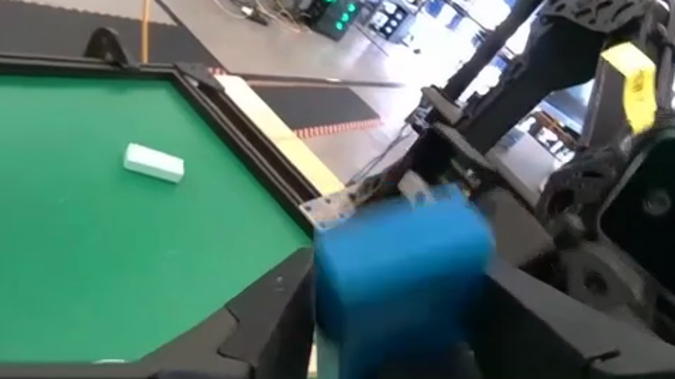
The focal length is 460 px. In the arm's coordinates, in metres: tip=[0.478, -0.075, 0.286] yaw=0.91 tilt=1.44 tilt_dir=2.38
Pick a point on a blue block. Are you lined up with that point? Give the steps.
Blue block: at (402, 279)
Where the gripper would land if lowered straight down: below the picture
Offset right in the picture ≈ -0.009 m
Offset up in the picture ≈ -0.021 m (measured parallel to the ground, though from here the point appears above the landing spot)
Picture right, in the arm's axes = (cos(yaw), sin(yaw)) = (cos(0.91), sin(0.91)) = (0.614, 0.790)
Picture up, in the arm's axes = (-sin(yaw), cos(yaw)) = (-0.790, 0.614)
Move = offset right · picture right + offset up · picture up = -0.009 · (0.614, 0.790) + (-0.021) · (-0.790, 0.614) = (0.011, -0.020) m
New position = tip + move = (0.478, -0.075) + (0.011, -0.020) = (0.489, -0.095) m
Length of the move = √(0.011² + (-0.020)²) = 0.023 m
Lined up (within 0.02 m)? 0.023 ≥ 0.02, so no
